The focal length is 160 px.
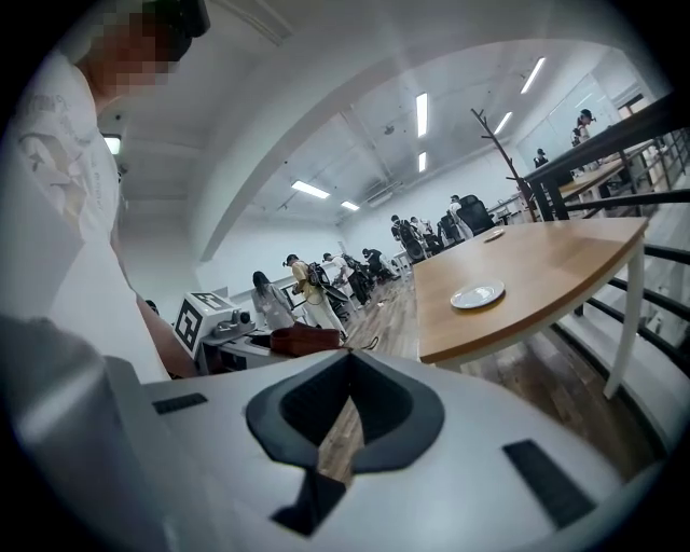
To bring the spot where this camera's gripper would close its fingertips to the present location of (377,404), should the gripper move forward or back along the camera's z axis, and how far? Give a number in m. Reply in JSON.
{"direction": "back", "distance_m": 0.034}

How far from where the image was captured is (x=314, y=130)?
99.0 centimetres

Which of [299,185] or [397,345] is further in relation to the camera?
[299,185]

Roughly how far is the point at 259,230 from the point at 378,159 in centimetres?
336.0

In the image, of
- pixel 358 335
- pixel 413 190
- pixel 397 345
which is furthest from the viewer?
pixel 413 190

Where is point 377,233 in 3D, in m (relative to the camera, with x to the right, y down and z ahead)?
(0.941, -1.294, 4.996)

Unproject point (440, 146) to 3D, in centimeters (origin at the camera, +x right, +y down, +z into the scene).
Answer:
(284.8, -396.5, 385.4)

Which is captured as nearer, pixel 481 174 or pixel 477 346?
pixel 477 346

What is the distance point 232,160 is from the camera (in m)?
1.208

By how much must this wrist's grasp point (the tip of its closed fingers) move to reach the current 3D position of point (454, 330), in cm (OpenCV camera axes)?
(24.9, 7.4, 21.6)

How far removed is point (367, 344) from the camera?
6.927 ft

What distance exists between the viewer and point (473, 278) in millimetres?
476

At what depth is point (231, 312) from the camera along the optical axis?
202 mm

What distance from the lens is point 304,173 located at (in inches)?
117.27

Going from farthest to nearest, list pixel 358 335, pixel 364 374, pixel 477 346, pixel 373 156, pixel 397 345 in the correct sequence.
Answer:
pixel 373 156 > pixel 358 335 > pixel 397 345 > pixel 477 346 > pixel 364 374

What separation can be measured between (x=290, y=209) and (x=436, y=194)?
4234 mm

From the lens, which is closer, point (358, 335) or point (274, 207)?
point (358, 335)

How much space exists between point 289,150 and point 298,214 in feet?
10.846

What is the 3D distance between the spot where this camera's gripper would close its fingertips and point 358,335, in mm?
2555

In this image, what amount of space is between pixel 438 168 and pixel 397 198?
5.295 feet

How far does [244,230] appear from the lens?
2.886m

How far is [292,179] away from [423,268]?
318.9 cm

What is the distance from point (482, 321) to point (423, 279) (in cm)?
54.1

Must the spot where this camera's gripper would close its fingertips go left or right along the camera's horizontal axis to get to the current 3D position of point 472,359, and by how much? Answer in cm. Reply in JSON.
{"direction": "right", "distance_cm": 26.6}

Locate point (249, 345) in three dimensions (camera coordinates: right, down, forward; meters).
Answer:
(-0.118, 0.085, 0.169)

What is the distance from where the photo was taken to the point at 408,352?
5.137ft

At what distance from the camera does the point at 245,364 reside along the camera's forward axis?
0.149 metres
